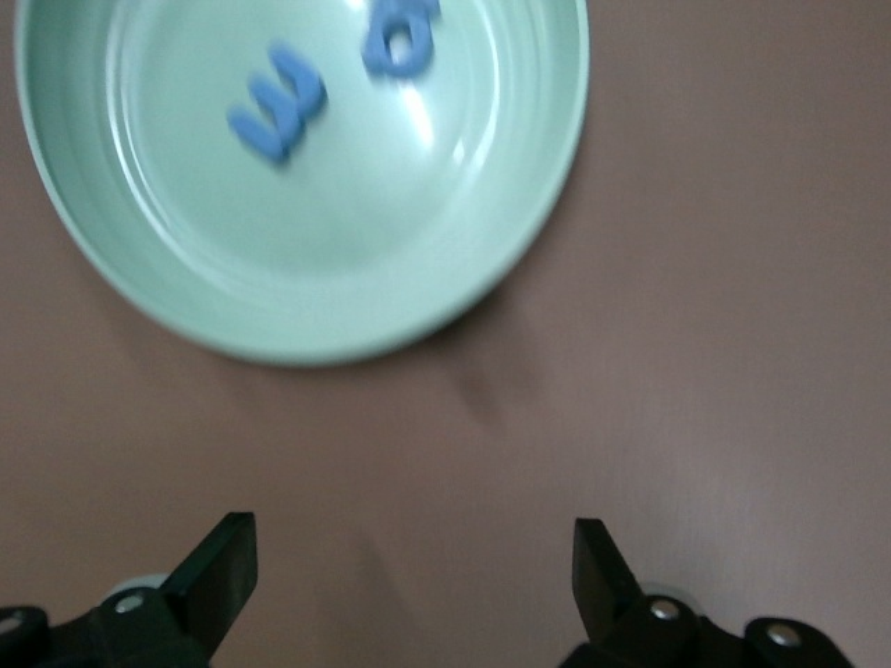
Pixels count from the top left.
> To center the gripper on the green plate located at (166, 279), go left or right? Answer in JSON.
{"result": "left"}
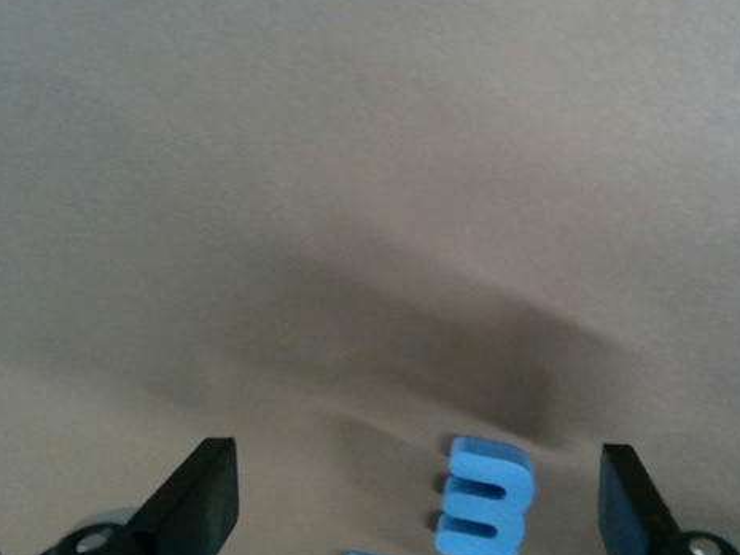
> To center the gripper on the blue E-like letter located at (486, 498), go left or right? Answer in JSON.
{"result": "right"}
